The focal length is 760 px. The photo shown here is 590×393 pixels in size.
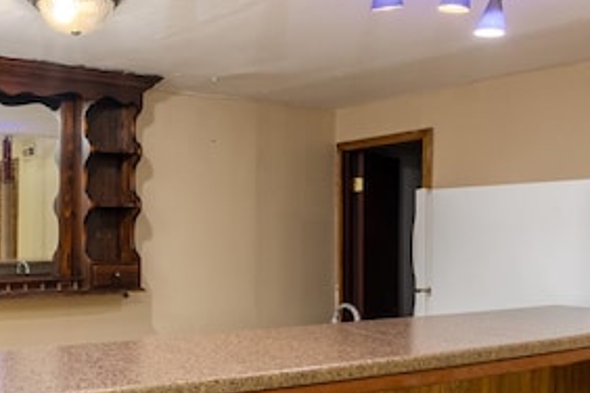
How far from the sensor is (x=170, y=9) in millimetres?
2789

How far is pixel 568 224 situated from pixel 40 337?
238cm

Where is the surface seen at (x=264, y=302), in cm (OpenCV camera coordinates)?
(-19, 64, 459)

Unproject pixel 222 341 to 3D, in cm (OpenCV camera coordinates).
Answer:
(-18, 36, 186)

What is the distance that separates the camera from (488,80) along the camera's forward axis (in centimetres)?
427

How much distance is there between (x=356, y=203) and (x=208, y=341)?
3.25 metres

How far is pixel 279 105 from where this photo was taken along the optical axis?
15.5 feet

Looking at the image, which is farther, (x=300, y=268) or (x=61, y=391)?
(x=300, y=268)

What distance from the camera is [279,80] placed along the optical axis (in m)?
4.05

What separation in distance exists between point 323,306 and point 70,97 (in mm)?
2158

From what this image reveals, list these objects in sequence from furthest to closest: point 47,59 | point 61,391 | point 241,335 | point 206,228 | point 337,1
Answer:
point 206,228, point 47,59, point 337,1, point 241,335, point 61,391

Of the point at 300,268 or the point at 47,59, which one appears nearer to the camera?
the point at 47,59

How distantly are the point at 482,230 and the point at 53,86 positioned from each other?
2.04 metres

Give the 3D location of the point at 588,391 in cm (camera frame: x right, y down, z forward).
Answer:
(102, 70, 283)

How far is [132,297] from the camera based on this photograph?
3985mm

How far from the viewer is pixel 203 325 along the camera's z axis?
427 centimetres

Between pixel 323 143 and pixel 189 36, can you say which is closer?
pixel 189 36

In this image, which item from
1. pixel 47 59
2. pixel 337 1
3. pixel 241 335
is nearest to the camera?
pixel 241 335

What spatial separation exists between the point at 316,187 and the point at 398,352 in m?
3.19

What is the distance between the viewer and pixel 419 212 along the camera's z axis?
12.7 ft

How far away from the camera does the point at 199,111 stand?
4330mm

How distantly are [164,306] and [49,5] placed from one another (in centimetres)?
206

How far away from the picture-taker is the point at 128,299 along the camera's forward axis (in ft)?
13.0
